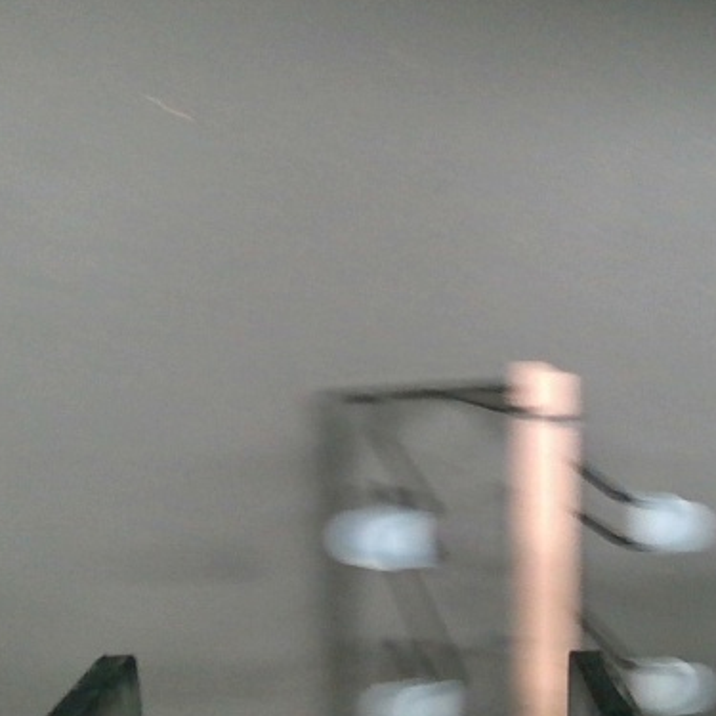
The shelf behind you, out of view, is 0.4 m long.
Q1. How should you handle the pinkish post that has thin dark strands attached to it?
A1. Grip the post gently and avoid snagging the thin dark strands.

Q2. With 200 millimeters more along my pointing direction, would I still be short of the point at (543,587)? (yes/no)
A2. no

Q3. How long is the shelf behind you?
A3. 0.4 m

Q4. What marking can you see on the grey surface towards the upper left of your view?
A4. A thin, pale streak

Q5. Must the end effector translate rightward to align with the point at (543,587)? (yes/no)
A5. yes

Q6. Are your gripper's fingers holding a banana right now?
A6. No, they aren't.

